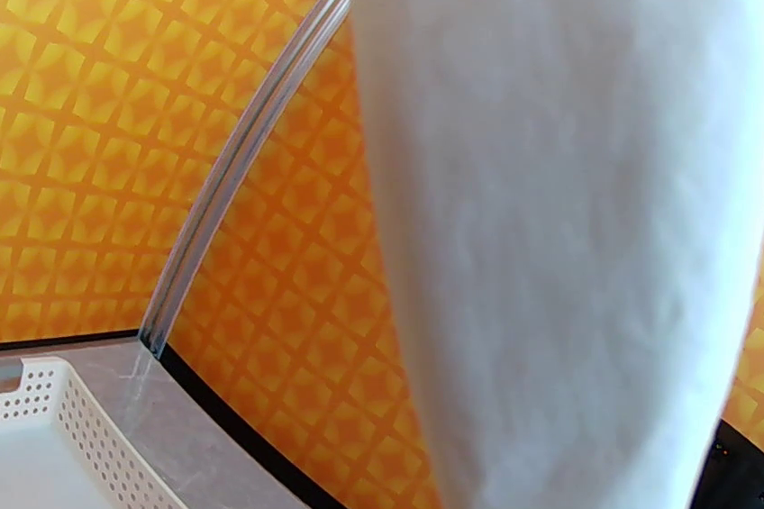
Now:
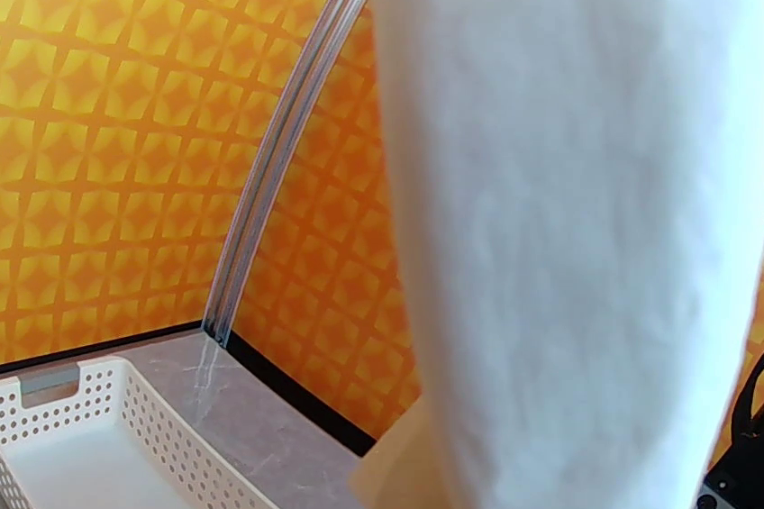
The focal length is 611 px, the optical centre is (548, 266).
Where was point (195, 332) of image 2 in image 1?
[132, 341]
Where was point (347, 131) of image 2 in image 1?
[300, 162]
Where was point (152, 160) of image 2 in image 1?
[111, 165]
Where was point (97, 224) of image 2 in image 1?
[52, 221]
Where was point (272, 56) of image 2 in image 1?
[238, 77]
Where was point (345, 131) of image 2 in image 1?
[298, 161]
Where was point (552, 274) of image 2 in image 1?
moved
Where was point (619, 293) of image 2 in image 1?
moved
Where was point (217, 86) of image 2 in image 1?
[182, 99]
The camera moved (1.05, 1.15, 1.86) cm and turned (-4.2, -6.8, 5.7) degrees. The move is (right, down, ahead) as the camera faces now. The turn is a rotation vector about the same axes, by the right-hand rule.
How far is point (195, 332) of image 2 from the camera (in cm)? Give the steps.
In image 1: (132, 341)
Lens distortion: too large to triangulate
Depth by eye ≈ 76.9 cm
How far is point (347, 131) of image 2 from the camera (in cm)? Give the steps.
In image 1: (300, 162)
Lens distortion: too large to triangulate
Depth by eye ≈ 76.6 cm
